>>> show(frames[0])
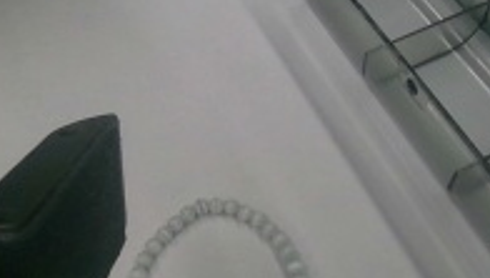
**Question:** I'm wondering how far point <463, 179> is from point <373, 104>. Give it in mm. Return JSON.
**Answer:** {"answer_mm": 60}

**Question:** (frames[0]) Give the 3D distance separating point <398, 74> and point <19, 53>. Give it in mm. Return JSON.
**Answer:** {"answer_mm": 178}

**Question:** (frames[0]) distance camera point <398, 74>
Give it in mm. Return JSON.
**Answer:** {"answer_mm": 194}

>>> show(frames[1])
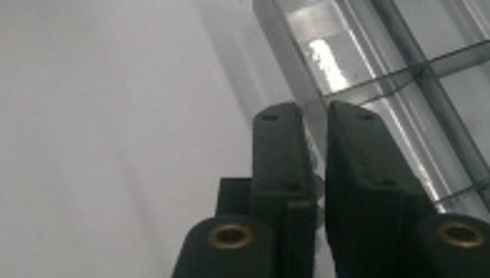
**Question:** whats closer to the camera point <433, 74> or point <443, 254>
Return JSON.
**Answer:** {"answer": "point <443, 254>"}

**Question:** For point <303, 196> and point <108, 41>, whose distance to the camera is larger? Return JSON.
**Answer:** {"answer": "point <108, 41>"}

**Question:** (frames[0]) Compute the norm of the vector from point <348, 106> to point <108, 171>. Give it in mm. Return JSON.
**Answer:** {"answer_mm": 157}

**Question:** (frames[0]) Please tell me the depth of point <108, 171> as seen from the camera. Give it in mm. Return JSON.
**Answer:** {"answer_mm": 92}

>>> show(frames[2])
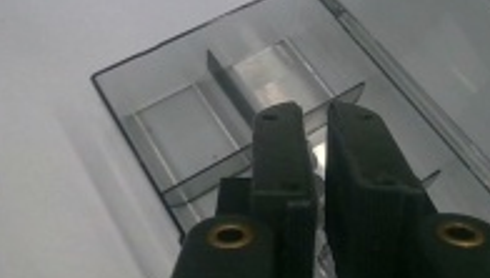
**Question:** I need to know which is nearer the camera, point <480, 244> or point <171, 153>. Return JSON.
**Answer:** {"answer": "point <480, 244>"}

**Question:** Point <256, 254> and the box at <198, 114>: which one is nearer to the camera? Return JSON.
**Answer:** {"answer": "point <256, 254>"}

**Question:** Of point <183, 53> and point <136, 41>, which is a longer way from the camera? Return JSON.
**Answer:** {"answer": "point <136, 41>"}

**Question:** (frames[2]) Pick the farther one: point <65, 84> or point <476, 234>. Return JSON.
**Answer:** {"answer": "point <65, 84>"}

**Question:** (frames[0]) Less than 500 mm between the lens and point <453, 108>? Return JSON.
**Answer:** {"answer": true}

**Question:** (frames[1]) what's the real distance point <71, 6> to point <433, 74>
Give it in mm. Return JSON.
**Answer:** {"answer_mm": 179}

